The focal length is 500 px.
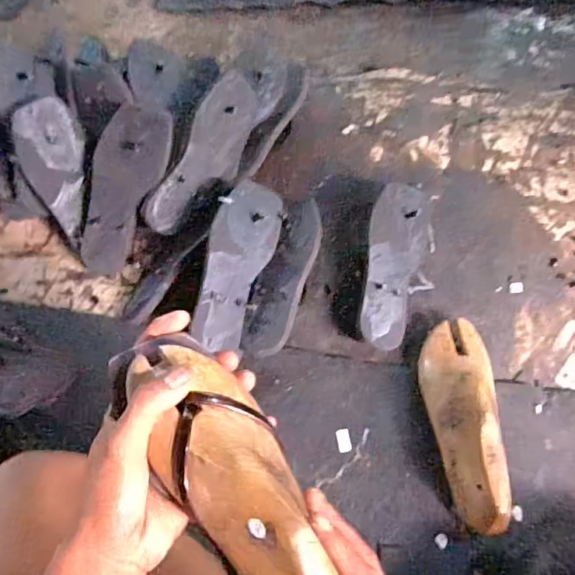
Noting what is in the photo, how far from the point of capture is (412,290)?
65.5 centimetres

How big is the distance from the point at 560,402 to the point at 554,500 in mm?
104

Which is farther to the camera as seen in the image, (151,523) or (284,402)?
(284,402)

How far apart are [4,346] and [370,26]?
0.83m

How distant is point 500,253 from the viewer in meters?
0.67

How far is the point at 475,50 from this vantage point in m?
0.89

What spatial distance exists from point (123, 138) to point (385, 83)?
0.45m

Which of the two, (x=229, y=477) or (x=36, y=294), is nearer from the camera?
(x=229, y=477)

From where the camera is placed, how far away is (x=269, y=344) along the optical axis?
1.979 ft

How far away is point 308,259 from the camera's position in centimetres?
63.7

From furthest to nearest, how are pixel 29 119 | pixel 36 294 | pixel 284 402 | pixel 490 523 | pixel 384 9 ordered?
pixel 384 9
pixel 36 294
pixel 29 119
pixel 284 402
pixel 490 523

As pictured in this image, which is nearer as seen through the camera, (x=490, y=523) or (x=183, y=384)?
(x=183, y=384)

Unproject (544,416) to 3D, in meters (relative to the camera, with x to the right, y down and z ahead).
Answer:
(0.288, 0.144, 0.555)

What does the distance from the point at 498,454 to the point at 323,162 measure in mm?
486

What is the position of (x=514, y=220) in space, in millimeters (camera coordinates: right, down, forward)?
(318, -94, 696)

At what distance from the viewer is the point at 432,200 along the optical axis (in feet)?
2.34

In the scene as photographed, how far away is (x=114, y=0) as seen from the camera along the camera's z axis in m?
1.04

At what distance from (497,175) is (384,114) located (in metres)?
0.21

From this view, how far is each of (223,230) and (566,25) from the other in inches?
29.51

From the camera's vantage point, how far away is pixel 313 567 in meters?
0.28

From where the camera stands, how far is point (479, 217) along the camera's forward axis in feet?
2.31

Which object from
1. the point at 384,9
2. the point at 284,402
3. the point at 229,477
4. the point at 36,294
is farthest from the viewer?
the point at 384,9

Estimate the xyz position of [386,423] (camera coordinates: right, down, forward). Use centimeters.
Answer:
(11.4, 15.7, 57.4)
